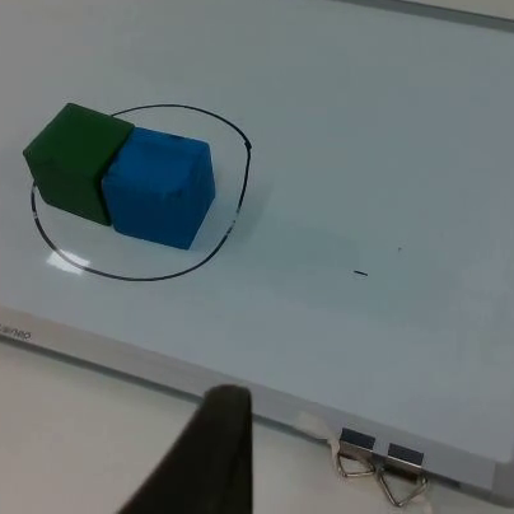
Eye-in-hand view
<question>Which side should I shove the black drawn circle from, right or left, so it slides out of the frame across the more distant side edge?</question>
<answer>left</answer>
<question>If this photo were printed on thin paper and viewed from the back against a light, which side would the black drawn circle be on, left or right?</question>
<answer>right</answer>
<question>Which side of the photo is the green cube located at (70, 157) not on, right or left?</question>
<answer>right</answer>
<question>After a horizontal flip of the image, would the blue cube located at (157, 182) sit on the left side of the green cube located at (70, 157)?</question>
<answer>yes</answer>
